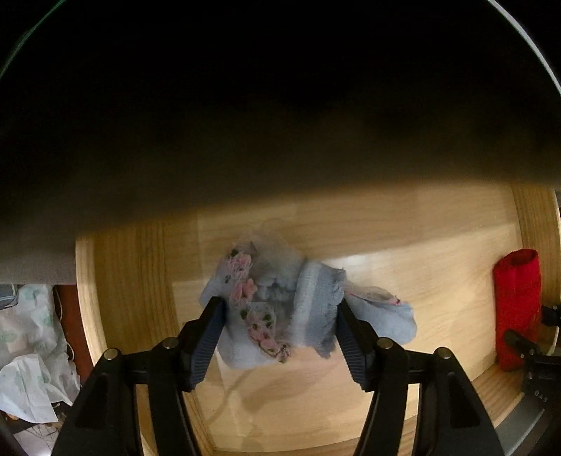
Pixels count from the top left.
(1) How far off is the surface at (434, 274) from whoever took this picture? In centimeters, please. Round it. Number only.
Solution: 13
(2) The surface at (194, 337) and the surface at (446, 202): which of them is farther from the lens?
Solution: surface at (446, 202)
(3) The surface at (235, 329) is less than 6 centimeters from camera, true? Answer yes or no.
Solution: No
